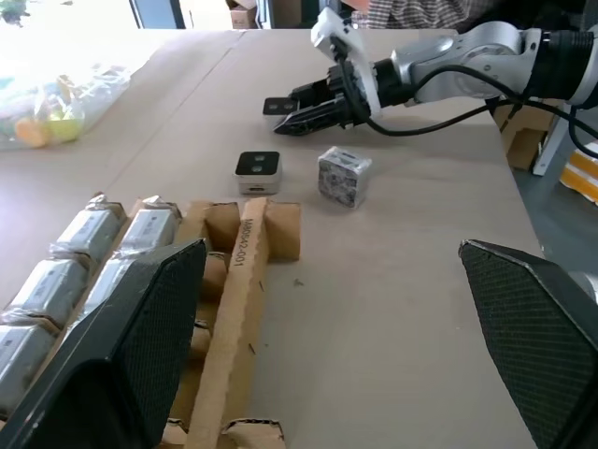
### In this picture, how far from the camera is pixel (205, 342)? (in millimeters) Tell me briefly.
About 193 mm from the camera.

### Could you estimate how far pixel (383, 73) is from the camera? (in millimeters) Tell me briefly.
339 mm from the camera.

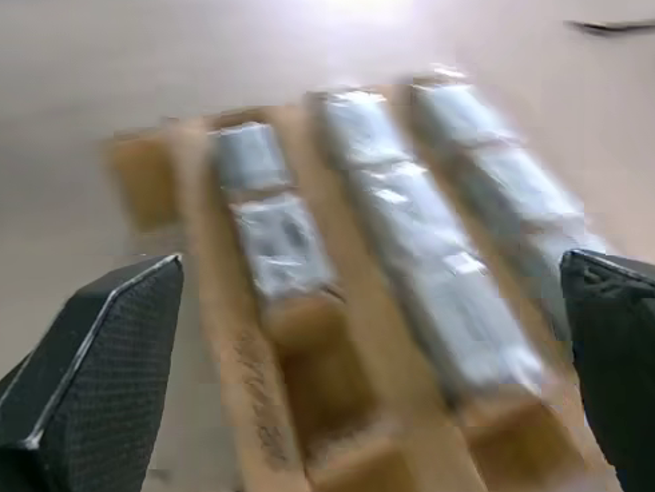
### In this picture, how far from the camera is pixel (431, 79)? (in millimeters) Tell me briefly.
About 247 mm from the camera.

### Could you estimate how far pixel (441, 243) is from the camera? (in millimeters) Tell me briefly.
187 mm from the camera.

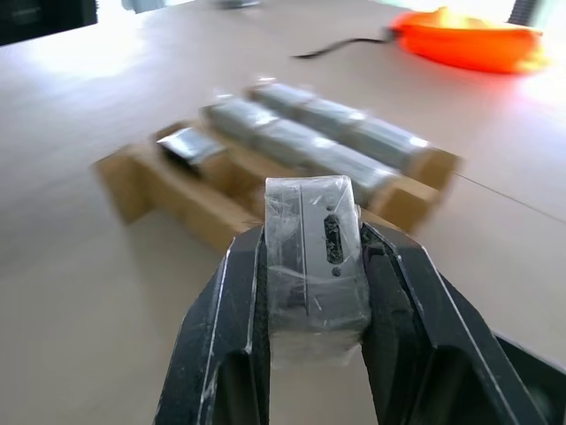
### In this picture, how far from the camera is pixel (298, 209)? (in millimeters) Tell me briefly.
About 88 mm from the camera.

### Could you estimate how far pixel (208, 196) is from the camera? (in millimeters) Tell me briefly.
206 mm from the camera.

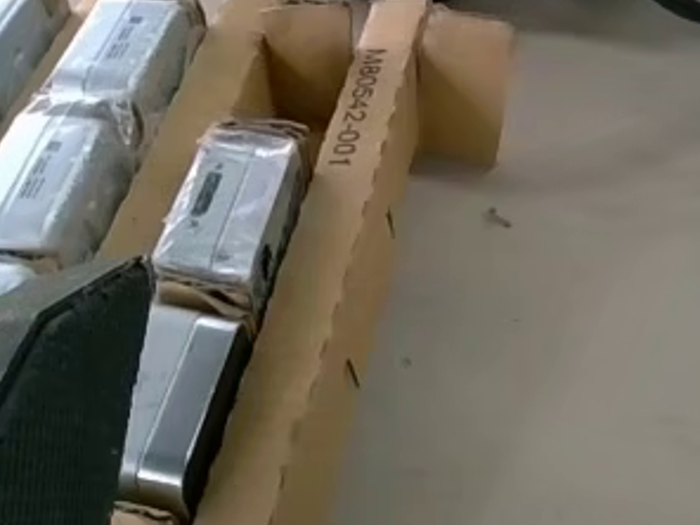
### In this picture, how far from the camera is pixel (31, 218)? (in millimeters) Tell me briefly.
About 207 mm from the camera.

### Could you estimate how far pixel (389, 29) is from the camera? (in millimeters) Tell me briefly.
245 mm from the camera.

